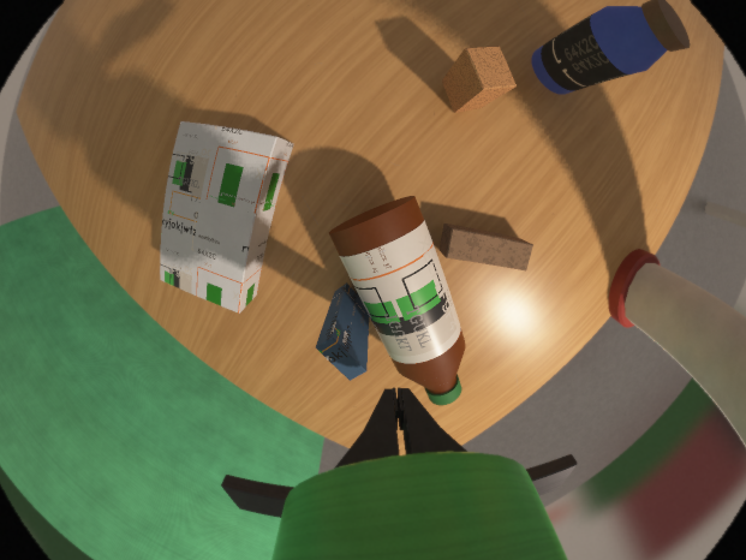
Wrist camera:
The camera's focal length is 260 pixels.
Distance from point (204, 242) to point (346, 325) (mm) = 113
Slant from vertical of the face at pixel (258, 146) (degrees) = 90
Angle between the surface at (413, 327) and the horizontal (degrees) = 3
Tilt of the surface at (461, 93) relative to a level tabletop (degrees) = 90
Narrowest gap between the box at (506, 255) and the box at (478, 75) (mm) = 82
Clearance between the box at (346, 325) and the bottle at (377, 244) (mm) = 5
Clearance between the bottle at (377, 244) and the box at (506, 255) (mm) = 6
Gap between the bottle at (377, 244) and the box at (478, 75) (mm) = 70
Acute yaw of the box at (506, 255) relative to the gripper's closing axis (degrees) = 8
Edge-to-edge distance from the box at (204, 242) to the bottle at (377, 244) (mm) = 48
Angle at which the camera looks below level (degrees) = 69
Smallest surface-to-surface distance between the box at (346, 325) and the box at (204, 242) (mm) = 62
